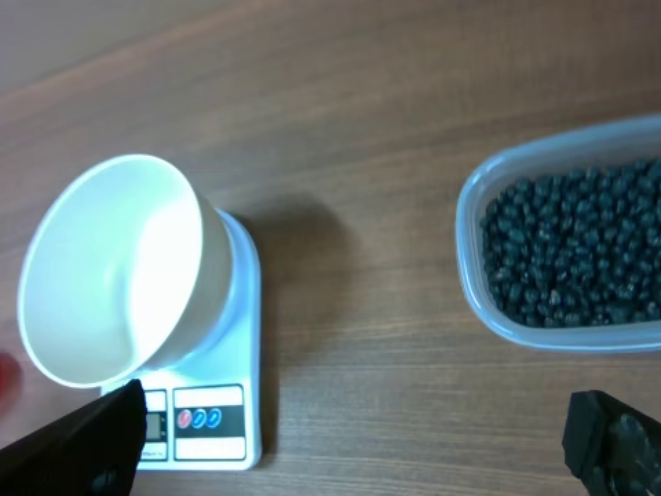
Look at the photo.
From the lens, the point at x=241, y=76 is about 472 mm away.
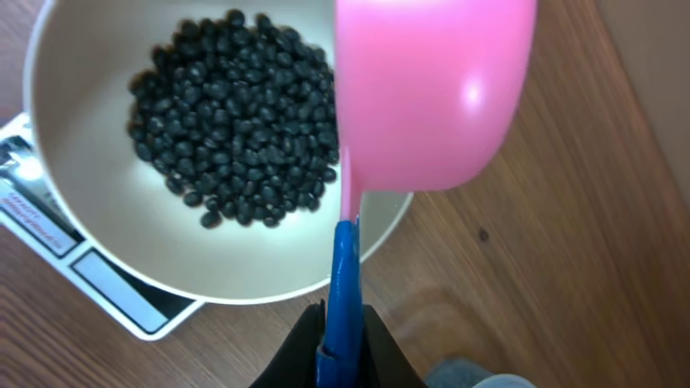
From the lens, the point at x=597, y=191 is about 353 mm away.
